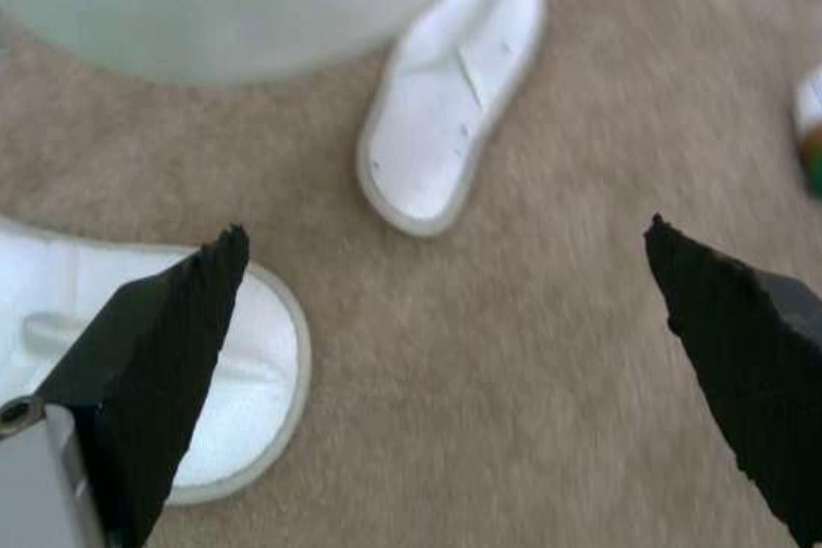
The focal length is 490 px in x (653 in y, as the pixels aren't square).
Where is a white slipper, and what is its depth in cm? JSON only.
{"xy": [458, 65], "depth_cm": 41.5}
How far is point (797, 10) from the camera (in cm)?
59.6
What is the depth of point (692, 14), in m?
0.551
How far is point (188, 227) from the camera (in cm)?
34.8
